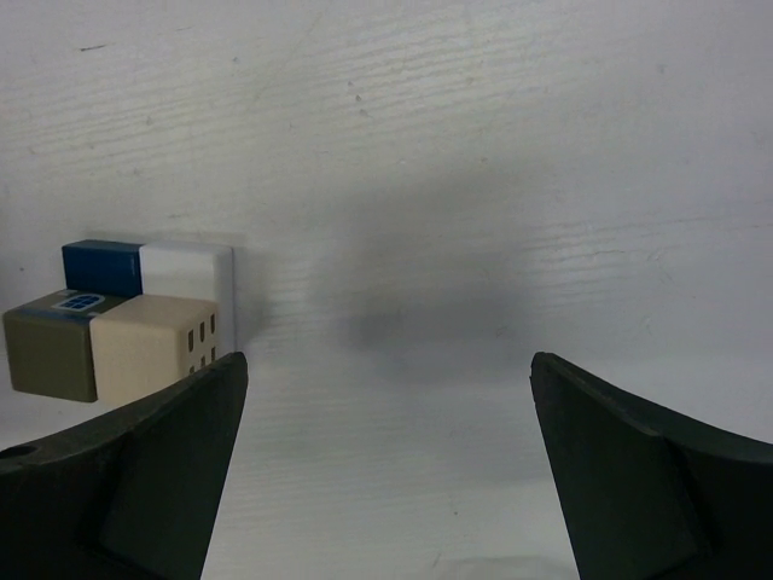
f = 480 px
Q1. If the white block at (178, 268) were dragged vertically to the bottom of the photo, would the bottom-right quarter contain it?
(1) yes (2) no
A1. (2) no

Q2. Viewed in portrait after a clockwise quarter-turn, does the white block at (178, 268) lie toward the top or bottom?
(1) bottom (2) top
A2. (2) top

